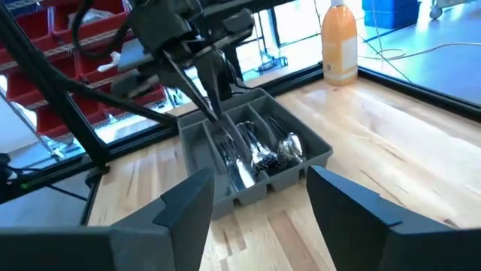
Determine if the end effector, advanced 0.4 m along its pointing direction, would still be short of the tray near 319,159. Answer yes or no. no
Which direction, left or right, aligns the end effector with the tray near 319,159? right
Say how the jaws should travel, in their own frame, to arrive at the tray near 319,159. right by 0.114 m, then down by 0.115 m, then forward by 0.255 m
